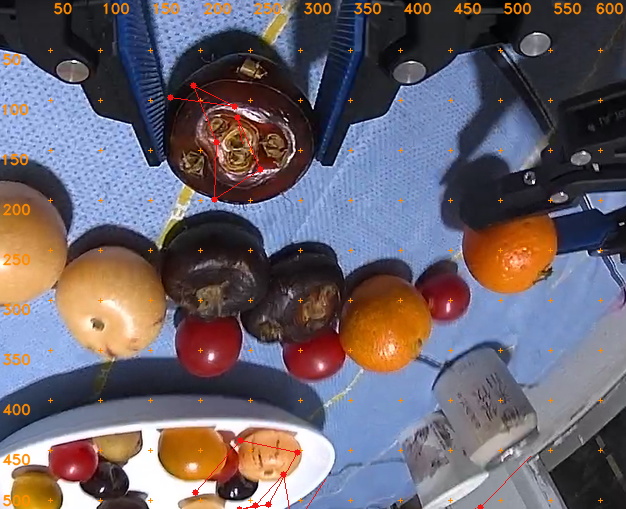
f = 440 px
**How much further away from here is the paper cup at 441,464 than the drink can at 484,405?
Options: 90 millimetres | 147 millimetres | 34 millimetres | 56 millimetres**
56 millimetres

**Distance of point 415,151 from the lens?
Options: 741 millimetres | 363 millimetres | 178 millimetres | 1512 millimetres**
178 millimetres

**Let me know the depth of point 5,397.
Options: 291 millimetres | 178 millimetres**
178 millimetres

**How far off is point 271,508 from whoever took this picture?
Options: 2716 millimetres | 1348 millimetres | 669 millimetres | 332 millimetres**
332 millimetres

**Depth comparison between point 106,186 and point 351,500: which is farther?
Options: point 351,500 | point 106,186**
point 351,500

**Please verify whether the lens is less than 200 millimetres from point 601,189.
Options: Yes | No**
Yes

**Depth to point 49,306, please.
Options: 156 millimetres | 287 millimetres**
156 millimetres

